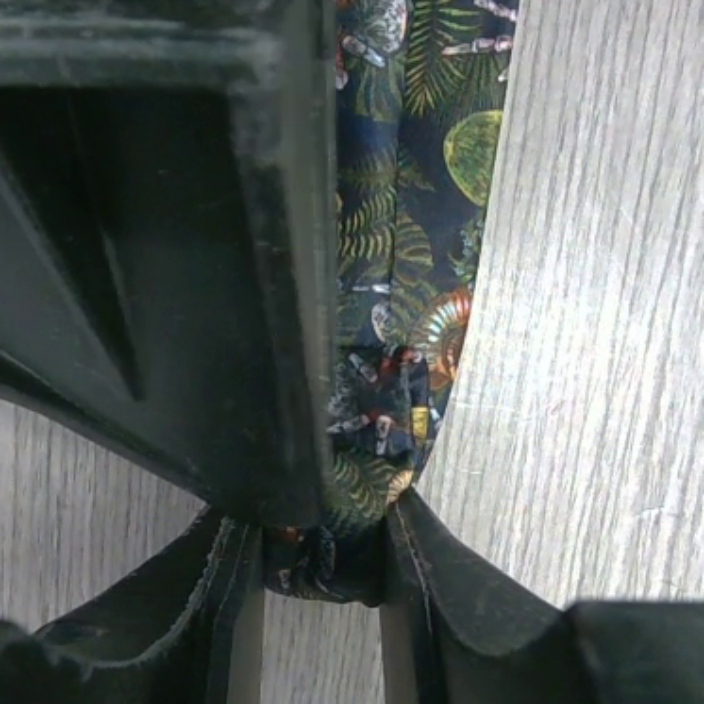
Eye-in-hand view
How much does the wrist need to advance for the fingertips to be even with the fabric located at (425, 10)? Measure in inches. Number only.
2.3
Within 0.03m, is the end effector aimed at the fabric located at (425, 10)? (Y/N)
N
